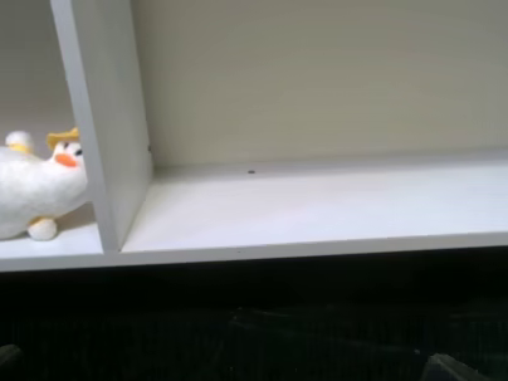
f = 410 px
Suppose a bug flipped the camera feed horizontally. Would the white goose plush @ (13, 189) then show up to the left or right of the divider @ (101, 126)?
Right.
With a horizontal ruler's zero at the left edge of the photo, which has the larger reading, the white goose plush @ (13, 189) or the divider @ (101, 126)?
The divider.
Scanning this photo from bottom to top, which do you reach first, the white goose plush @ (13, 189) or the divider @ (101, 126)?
The white goose plush.
